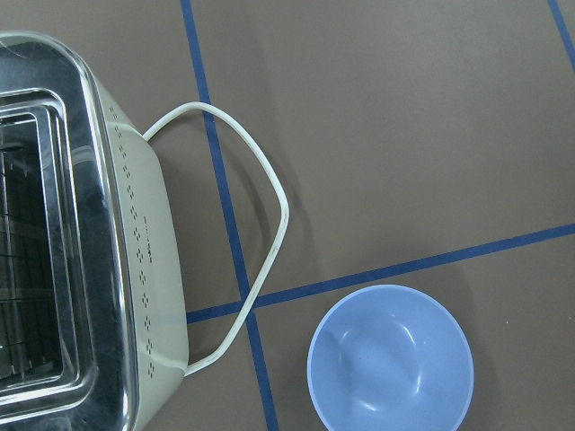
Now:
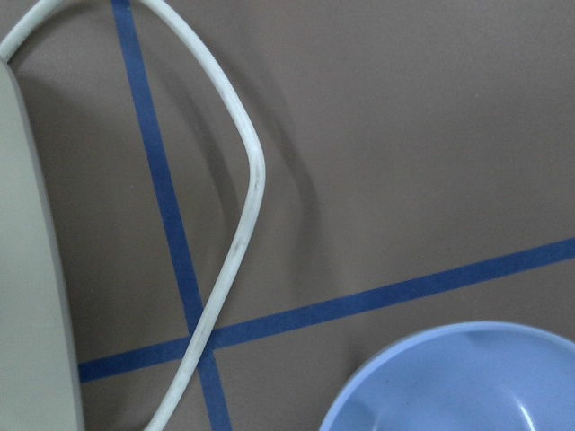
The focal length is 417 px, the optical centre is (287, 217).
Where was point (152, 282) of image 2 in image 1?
[221, 270]
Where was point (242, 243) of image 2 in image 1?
[276, 249]
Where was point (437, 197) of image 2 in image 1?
[373, 231]
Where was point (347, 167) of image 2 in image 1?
[328, 213]
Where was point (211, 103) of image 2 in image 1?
[257, 175]
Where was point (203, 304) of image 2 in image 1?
[251, 282]
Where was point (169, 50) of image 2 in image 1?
[235, 146]
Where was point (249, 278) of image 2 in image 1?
[274, 270]
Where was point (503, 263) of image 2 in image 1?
[406, 266]
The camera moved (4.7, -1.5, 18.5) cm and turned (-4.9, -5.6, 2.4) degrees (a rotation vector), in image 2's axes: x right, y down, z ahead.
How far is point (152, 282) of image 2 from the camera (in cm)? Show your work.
Match in image 1: (221, 270)
Lens distortion: small
Without the rotation = (221, 270) rotated by (4.9, 5.6, -2.4) degrees = (264, 236)
Parallax in x = 264 - 152 = 112 px
Pixels from centre = 264 - 287 = -23 px
Depth = (focal length * move right - pixels from centre * move ahead) / parallax = (417 * 4.7 - (-23) * 18.5) / 112 = (1959.9 - (-425.5)) / 112 = 2385.4 / 112 = 21.3 cm
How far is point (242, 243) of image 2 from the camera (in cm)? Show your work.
Match in image 1: (276, 249)
Lens distortion: small
Without the rotation = (276, 249) rotated by (4.9, 5.6, -2.4) degrees = (317, 213)
Parallax in x = 317 - 242 = 75 px
Pixels from centre = 317 - 287 = 30 px
Depth = (focal length * move right - pixels from centre * move ahead) / parallax = (417 * 4.7 - 30 * 18.5) / 75 = (1959.9 - 555) / 75 = 1404.9 / 75 = 18.7 cm
